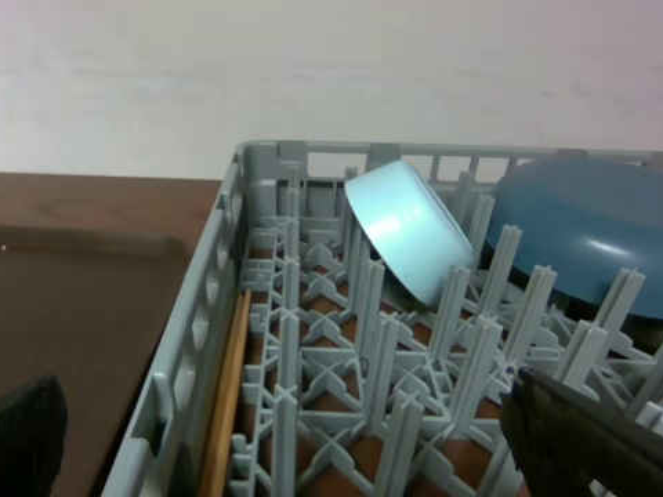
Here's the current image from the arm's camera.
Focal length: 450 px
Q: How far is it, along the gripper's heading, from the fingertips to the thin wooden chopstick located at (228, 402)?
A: 13.4 cm
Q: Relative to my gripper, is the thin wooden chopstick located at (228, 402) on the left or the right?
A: left
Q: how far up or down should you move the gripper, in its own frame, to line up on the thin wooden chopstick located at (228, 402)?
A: down: 12.6 cm
